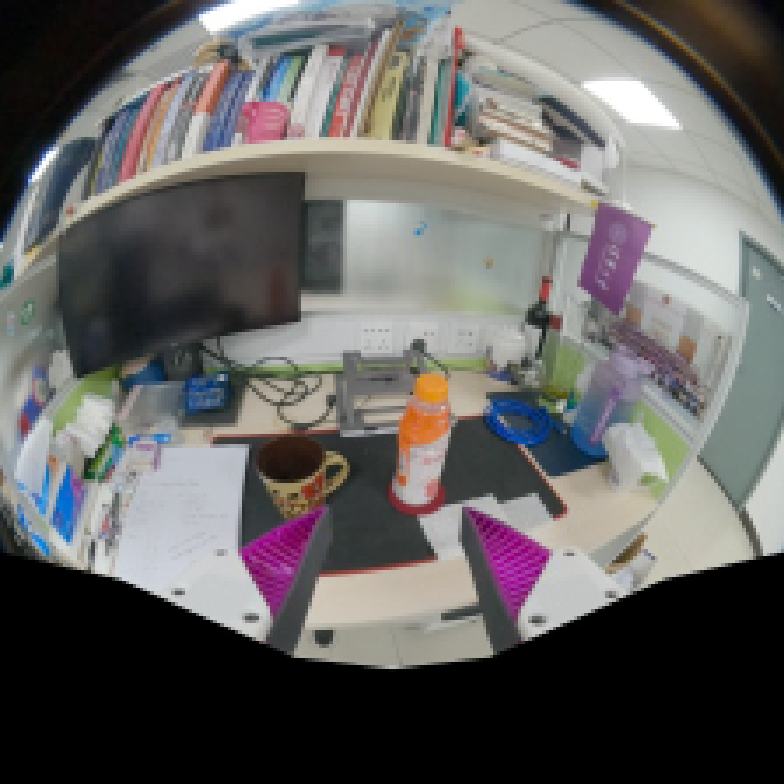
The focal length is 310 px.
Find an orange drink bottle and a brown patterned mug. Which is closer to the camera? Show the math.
Orange drink bottle: at (425, 425), depth ≈ 33.9 cm
Brown patterned mug: at (292, 470), depth ≈ 40.5 cm
Compare the depths: 33.9 < 40.5
Closer to the camera: orange drink bottle
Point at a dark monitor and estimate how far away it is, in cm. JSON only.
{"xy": [180, 264], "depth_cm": 41.8}
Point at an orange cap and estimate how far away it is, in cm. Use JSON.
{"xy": [428, 386], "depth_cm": 33.1}
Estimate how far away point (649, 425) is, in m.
0.433
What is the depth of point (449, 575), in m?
0.326
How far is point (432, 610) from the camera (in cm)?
28.5
